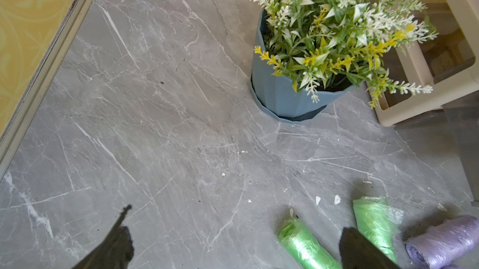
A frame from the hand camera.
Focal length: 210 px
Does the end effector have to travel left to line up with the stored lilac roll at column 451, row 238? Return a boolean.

False

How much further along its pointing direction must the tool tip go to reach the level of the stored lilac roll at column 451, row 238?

0.118 m.

